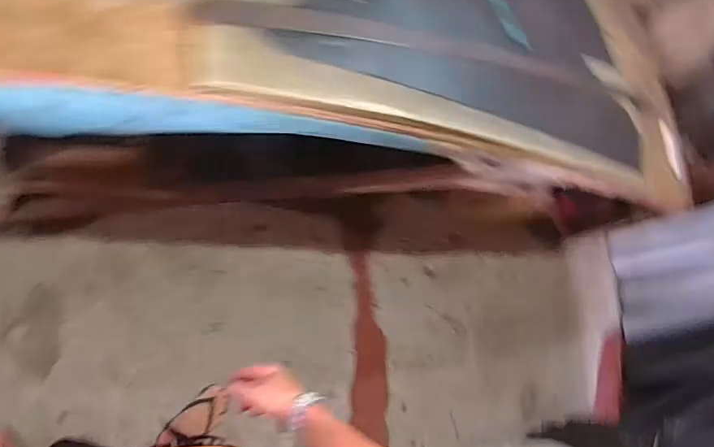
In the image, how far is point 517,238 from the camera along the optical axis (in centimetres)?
222.8

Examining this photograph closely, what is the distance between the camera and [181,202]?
1225mm

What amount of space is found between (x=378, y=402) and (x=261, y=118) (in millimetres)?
1250

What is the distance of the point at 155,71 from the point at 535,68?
3.096ft

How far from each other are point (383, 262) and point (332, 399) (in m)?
0.51

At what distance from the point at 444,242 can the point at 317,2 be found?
4.400 feet

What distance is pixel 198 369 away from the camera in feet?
4.31

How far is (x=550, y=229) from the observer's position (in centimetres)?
235.9

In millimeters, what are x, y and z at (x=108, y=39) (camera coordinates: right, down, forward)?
(-320, -254, 578)

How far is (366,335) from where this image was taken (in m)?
1.72

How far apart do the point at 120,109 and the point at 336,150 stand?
0.70m

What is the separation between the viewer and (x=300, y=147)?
1187 mm

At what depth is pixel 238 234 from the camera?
4.754 feet

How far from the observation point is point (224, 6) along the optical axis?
26.65 inches

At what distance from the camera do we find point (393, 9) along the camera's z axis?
0.90 metres

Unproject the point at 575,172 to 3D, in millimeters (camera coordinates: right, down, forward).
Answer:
(620, -133, 1293)

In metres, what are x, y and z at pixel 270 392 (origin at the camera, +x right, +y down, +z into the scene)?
(-0.109, 0.231, 0.651)

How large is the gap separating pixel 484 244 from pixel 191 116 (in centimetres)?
164.0
